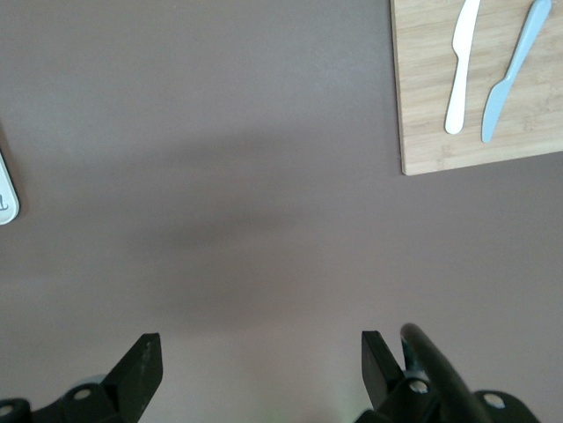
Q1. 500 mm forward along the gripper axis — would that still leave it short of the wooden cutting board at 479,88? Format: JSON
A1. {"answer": false}

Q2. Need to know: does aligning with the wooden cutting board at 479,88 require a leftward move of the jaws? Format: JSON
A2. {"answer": false}

